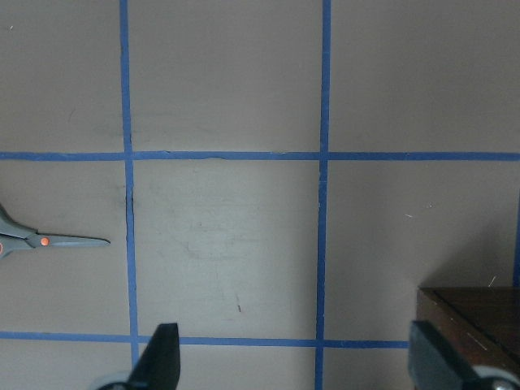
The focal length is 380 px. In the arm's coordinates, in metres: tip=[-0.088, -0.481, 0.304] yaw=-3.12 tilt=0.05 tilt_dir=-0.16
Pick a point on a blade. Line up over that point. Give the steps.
Blade: at (38, 240)
Going straight down, the gripper lands at: (284, 218)
Error right in the picture ~ -0.313 m
Error up in the picture ~ -0.025 m
Picture right, in the arm's axes = (cos(yaw), sin(yaw)) = (cos(-3.12), sin(-3.12)) = (-1.000, -0.022)
Picture up, in the arm's axes = (-sin(yaw), cos(yaw)) = (0.022, -1.000)
Move = error right * picture right + error up * picture up = -0.313 * (-1.000, -0.022) + (-0.025) * (0.022, -1.000) = (0.312, 0.032) m
Target = tip + move = (-0.088, -0.481) + (0.312, 0.032) = (0.224, -0.449) m
Distance to move = sqrt(0.312**2 + 0.032**2) = 0.314 m
Lined up before the move (within 0.02 m)? 0.314 >= 0.02, so no
